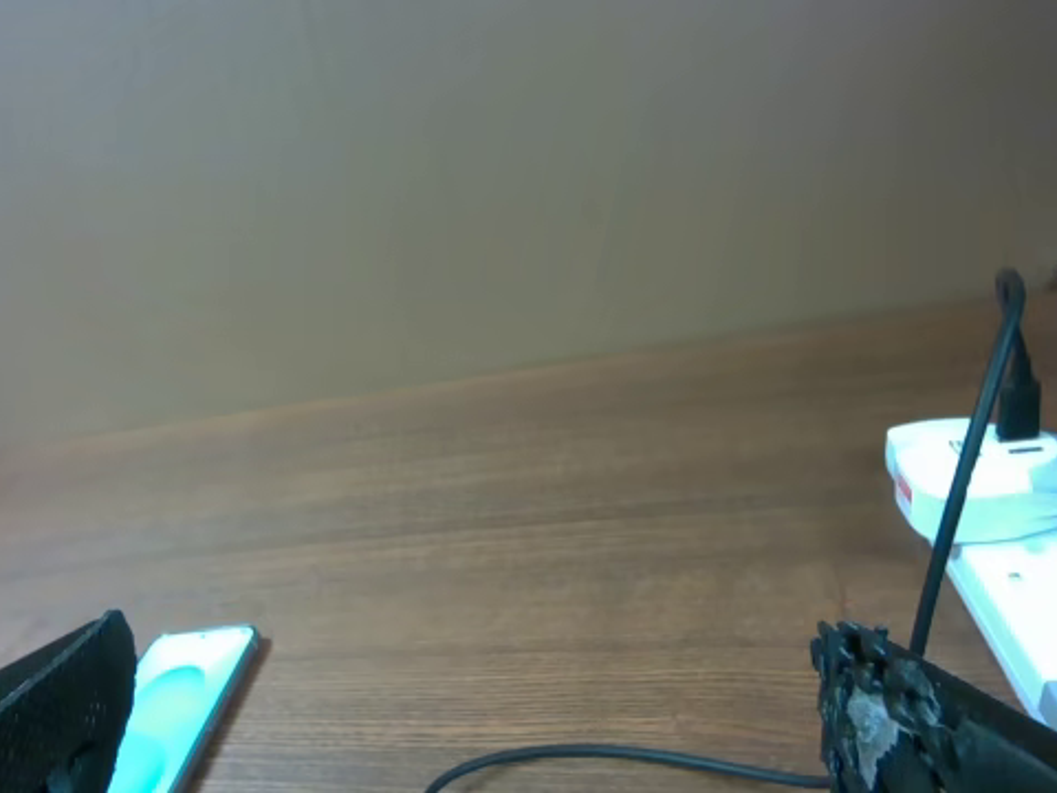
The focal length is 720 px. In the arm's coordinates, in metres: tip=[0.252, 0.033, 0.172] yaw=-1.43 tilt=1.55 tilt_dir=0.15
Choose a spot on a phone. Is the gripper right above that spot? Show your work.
Phone: pixel (194, 661)
Going straight down, the gripper lands: below the picture
Offset right in the picture ≈ -0.200 m
Offset up in the picture ≈ 0.210 m
Picture right, in the arm's axes = (cos(yaw), sin(yaw)) = (cos(-1.43), sin(-1.43)) = (0.140, -0.990)
Picture up, in the arm's axes = (-sin(yaw), cos(yaw)) = (0.990, 0.140)
Move = offset right * picture right + offset up * picture up = -0.200 * (0.140, -0.990) + 0.210 * (0.990, 0.140) = (0.180, 0.227) m
Target = tip + move = (0.252, 0.033) + (0.180, 0.227) = (0.432, 0.260) m
Distance to move = sqrt(0.180^2 + 0.227^2) = 0.290 m
Lined up (within 0.02 m)? 0.290 >= 0.02, so no
